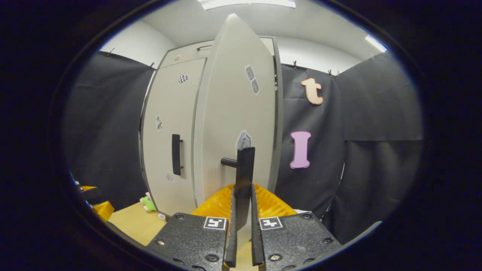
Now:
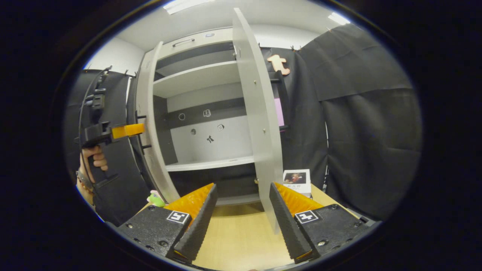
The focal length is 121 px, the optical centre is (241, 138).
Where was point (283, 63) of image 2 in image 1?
[317, 90]
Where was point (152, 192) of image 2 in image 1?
[146, 194]
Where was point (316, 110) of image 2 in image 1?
[339, 148]
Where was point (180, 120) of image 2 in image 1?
hidden
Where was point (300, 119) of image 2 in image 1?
[320, 156]
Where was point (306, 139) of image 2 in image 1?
[319, 178]
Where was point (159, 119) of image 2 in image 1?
hidden
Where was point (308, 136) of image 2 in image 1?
[322, 175]
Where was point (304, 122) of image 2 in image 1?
[323, 160]
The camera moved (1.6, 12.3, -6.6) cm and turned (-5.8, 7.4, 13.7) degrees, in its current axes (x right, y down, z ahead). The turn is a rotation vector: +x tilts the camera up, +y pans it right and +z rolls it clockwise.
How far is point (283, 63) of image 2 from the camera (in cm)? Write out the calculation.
In image 1: (317, 90)
Lens distortion: too large to triangulate
Depth: about 87.6 cm
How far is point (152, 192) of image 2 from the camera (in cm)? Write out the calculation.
In image 1: (146, 194)
Lens distortion: too large to triangulate
Depth: about 60.5 cm
